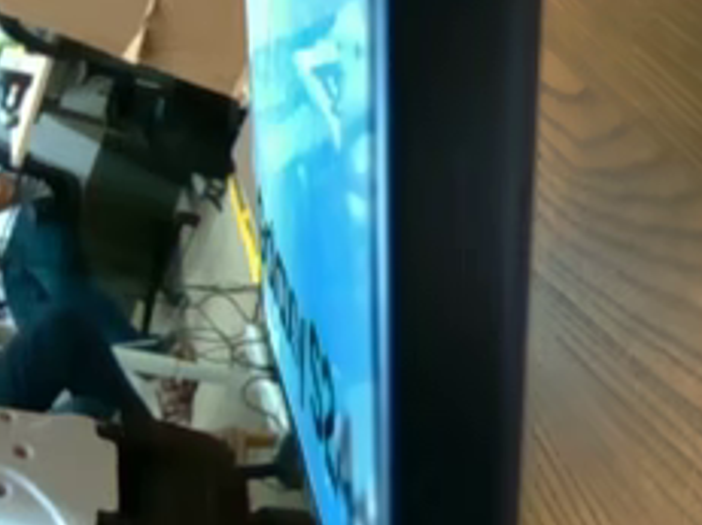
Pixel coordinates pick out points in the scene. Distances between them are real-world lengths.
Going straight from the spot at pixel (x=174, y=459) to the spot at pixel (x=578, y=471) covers 16.3 cm.
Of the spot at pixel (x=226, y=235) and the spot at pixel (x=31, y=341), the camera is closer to the spot at pixel (x=31, y=341).
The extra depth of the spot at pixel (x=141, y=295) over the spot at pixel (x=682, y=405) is 343.9 cm.
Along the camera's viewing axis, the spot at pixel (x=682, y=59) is 39.2 cm out.
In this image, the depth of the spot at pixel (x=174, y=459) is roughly 40.3 cm.
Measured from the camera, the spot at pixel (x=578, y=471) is 38.2 cm away.
